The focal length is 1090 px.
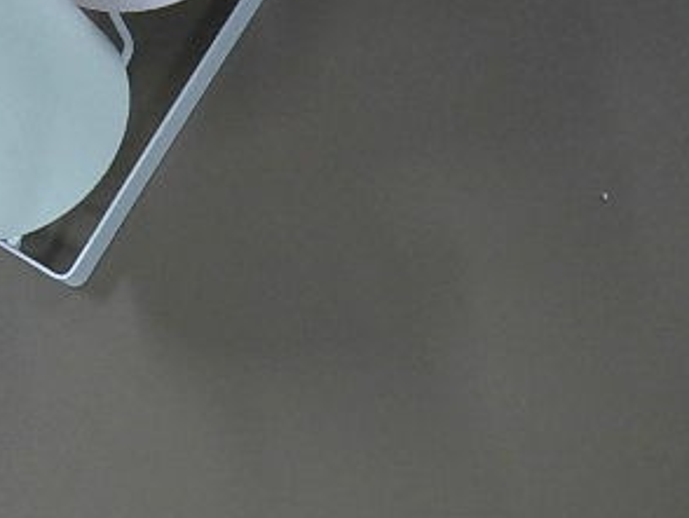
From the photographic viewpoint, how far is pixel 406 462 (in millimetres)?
365

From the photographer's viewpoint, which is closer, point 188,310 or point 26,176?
point 26,176

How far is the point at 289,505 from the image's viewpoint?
0.366 metres

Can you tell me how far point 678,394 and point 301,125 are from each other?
0.159 m

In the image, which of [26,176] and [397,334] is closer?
[26,176]

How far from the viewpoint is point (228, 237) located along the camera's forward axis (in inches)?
15.27

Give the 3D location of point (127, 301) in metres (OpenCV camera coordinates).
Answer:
(-0.077, 0.015, 0.387)

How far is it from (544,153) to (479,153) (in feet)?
0.073

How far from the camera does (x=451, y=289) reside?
0.376 meters

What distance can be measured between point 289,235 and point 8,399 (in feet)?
0.382

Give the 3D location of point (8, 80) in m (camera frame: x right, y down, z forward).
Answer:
(-0.082, -0.043, 0.271)

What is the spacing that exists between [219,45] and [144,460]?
0.487 ft

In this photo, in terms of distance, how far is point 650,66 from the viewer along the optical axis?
0.386 meters

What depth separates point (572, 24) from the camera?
1.285ft

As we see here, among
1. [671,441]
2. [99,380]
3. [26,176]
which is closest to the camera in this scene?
[26,176]

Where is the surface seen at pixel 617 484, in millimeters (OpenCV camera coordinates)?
(90, 74, 357)

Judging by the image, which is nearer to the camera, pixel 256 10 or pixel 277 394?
pixel 277 394

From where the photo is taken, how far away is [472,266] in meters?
0.377

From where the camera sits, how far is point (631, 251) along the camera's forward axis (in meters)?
0.373

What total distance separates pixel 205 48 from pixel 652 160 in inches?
6.35

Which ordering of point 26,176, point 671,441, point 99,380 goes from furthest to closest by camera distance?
point 99,380, point 671,441, point 26,176

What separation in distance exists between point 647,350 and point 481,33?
124 millimetres

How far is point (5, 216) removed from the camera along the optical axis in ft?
0.982
